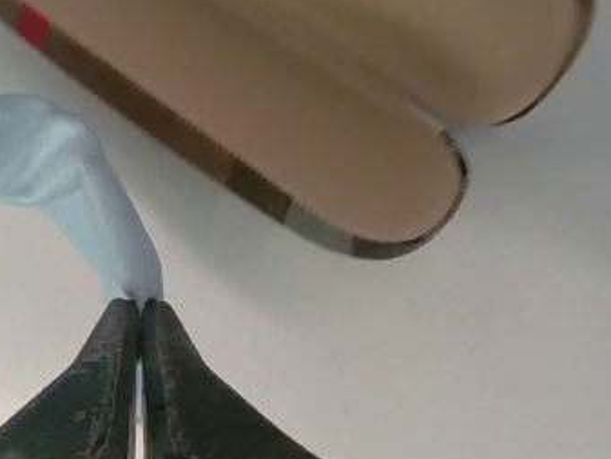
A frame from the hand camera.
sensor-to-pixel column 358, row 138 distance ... 20 cm.
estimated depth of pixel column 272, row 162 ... 18 cm.
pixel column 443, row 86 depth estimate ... 21 cm.
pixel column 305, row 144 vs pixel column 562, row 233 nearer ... Pixel column 305, row 144.
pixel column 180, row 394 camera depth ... 10 cm.
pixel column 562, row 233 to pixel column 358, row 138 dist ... 6 cm.
